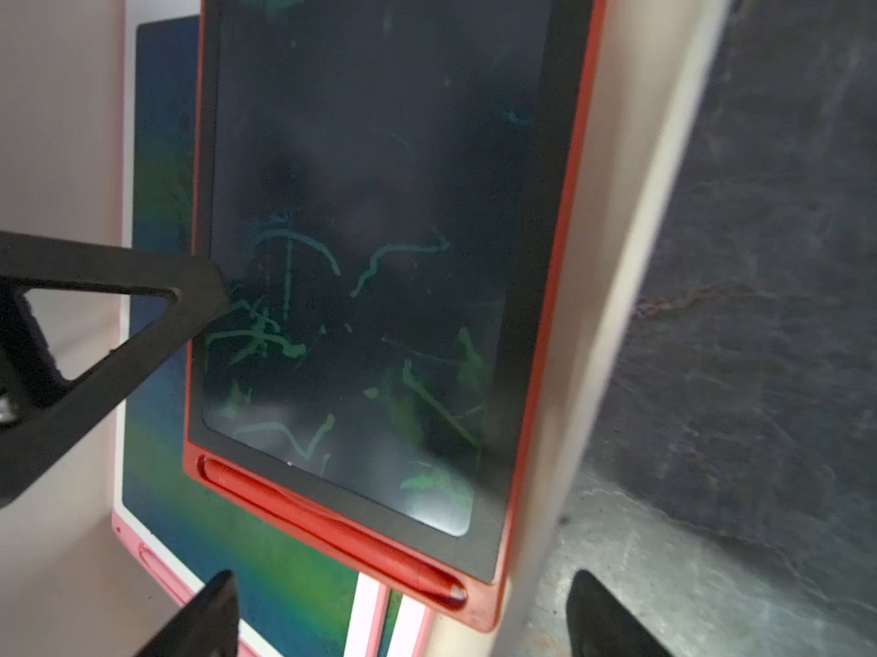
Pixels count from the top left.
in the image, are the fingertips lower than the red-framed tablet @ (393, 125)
Yes.

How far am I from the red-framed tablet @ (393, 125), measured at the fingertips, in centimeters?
~10.8 centimeters.

